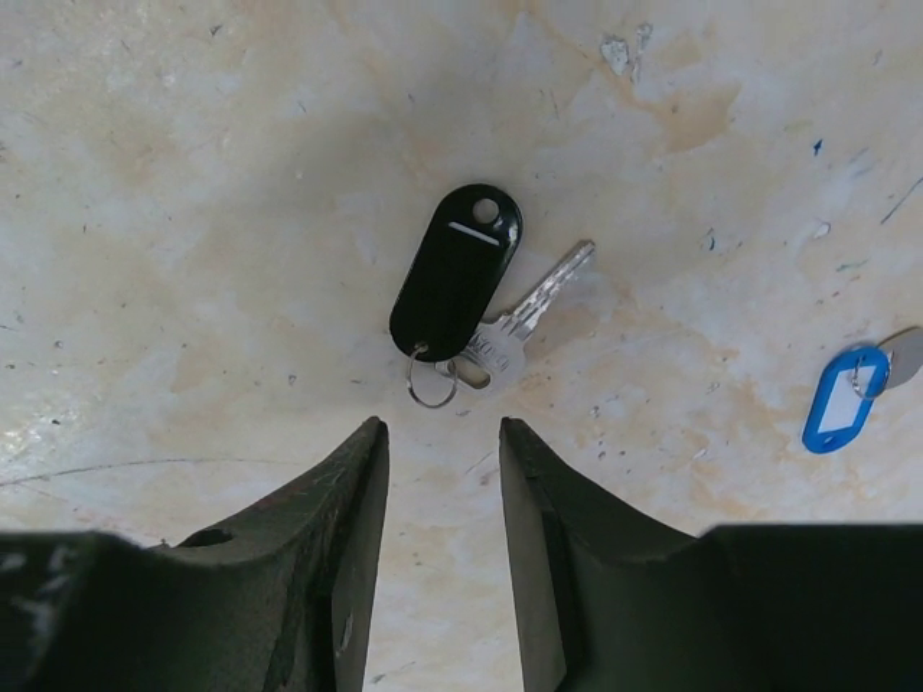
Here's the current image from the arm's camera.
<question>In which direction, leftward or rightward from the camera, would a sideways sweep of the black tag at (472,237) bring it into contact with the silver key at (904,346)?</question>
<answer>Rightward</answer>
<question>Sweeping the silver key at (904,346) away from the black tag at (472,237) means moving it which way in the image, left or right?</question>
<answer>Right</answer>
